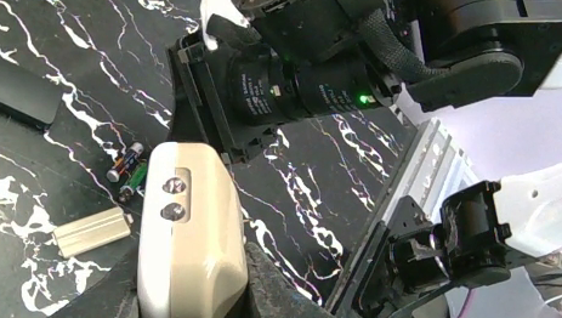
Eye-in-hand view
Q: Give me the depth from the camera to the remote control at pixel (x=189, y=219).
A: 10.2 centimetres.
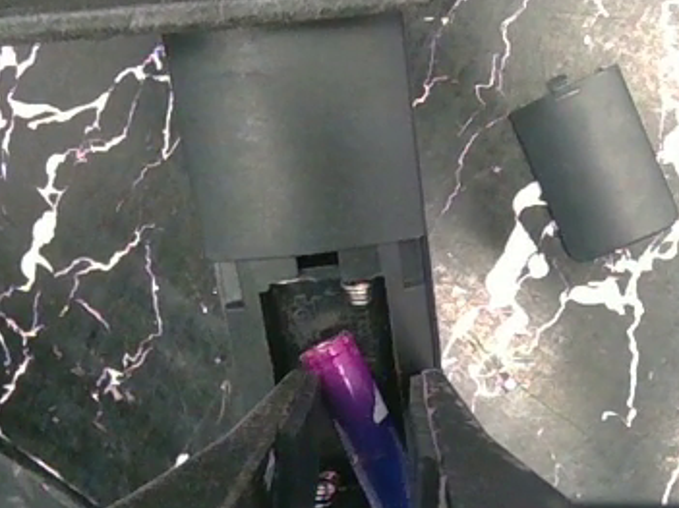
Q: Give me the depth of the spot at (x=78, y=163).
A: 33.2 centimetres.
